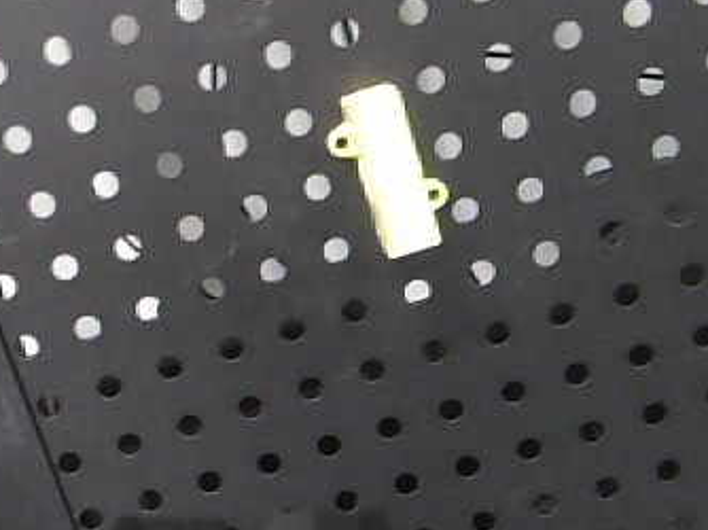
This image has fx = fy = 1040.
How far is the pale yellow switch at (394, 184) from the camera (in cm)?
23.2
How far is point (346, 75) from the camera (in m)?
0.238
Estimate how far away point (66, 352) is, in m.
0.253
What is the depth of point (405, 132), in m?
0.233
